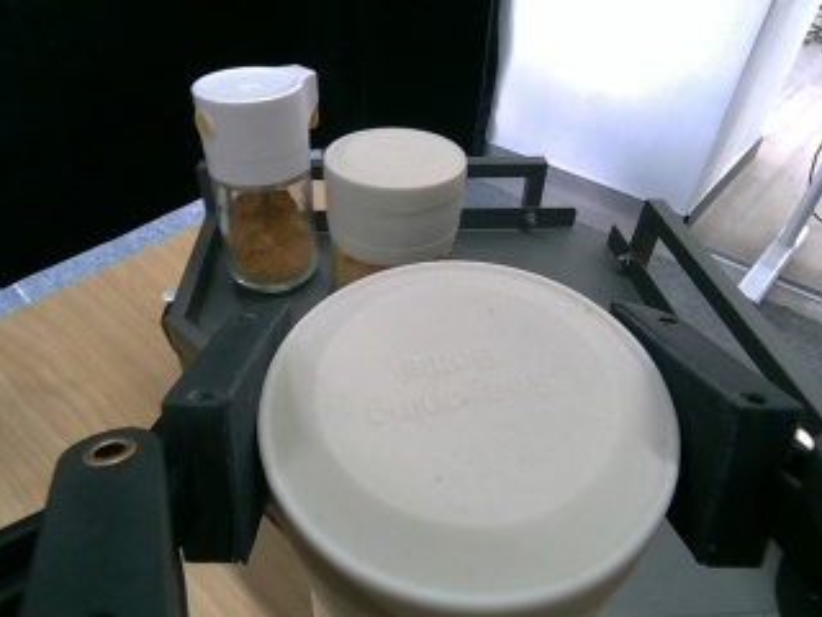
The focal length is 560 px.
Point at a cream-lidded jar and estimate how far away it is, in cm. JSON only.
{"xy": [394, 168], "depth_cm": 19.7}
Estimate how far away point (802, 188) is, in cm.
207.8
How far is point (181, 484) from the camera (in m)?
0.07
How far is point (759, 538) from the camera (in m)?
0.07
